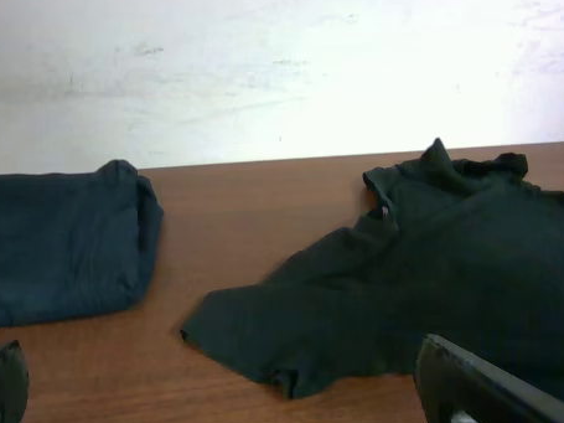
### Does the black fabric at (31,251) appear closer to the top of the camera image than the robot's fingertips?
Yes.

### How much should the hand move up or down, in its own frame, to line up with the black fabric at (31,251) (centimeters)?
You'd move 12.0 centimeters down.

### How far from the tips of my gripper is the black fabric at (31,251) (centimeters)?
32.8 centimeters away.

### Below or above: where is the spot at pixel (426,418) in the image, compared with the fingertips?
The spot at pixel (426,418) appears below the fingertips in the image.

